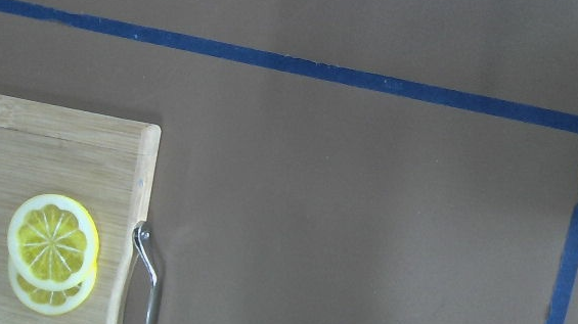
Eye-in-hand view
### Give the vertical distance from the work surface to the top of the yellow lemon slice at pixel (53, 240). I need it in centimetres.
About 2.5 centimeters

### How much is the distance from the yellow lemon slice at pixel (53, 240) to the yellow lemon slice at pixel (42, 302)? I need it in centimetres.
About 4.0 centimeters

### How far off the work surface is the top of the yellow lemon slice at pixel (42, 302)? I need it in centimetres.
About 2.2 centimeters

